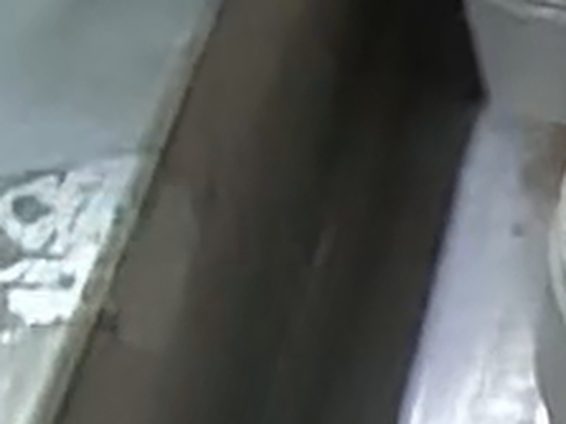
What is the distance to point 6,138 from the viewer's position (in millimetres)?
400

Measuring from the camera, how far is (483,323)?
1.938 feet

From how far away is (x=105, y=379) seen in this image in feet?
1.39

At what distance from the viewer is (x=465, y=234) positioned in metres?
0.61

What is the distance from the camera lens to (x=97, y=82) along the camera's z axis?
0.42m

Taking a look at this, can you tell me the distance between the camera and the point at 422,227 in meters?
0.59

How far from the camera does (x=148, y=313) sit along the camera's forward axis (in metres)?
0.43

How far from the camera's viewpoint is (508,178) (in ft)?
2.05

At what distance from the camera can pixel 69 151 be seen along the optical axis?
1.312 feet
